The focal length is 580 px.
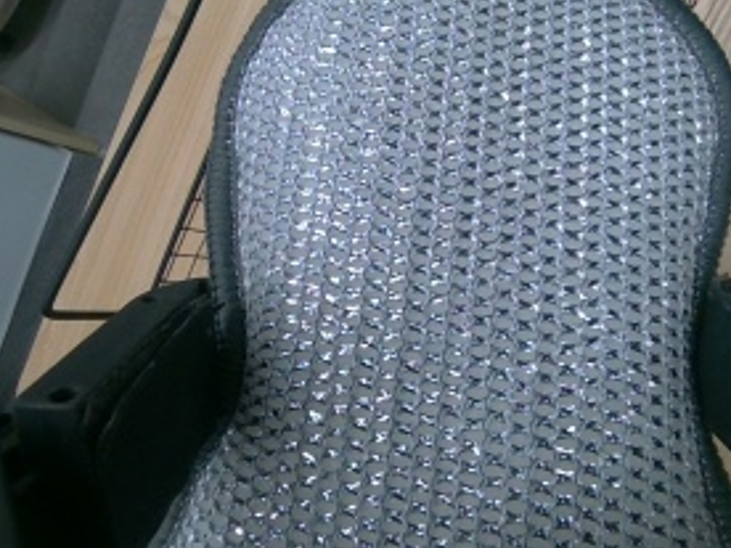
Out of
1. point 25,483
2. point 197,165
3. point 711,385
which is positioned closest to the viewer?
point 25,483

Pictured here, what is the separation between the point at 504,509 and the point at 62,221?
1.450 metres

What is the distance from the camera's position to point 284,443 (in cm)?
8.1

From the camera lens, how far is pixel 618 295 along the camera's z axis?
0.265 feet

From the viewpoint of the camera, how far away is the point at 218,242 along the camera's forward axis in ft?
0.293

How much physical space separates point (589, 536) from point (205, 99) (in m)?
0.345

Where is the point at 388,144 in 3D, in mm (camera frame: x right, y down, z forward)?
(4, -20, 87)

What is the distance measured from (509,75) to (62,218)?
1434 mm

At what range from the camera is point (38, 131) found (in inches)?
49.00

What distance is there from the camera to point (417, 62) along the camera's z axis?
0.090 m

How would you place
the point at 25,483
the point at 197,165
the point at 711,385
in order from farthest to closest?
1. the point at 197,165
2. the point at 711,385
3. the point at 25,483

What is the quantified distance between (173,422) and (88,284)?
1.226 feet

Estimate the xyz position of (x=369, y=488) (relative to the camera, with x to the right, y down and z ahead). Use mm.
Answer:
(1, 29, 78)

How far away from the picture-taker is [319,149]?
0.089 metres

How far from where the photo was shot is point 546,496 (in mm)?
76

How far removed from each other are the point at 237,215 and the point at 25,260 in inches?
56.10

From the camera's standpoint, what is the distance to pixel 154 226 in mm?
378

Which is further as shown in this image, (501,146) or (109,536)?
(501,146)

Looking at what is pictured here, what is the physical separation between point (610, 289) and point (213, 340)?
0.191 ft

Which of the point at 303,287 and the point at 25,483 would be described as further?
the point at 303,287

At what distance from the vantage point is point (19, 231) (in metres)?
1.277

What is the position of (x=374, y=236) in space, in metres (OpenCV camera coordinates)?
(0.001, -0.005, 0.085)
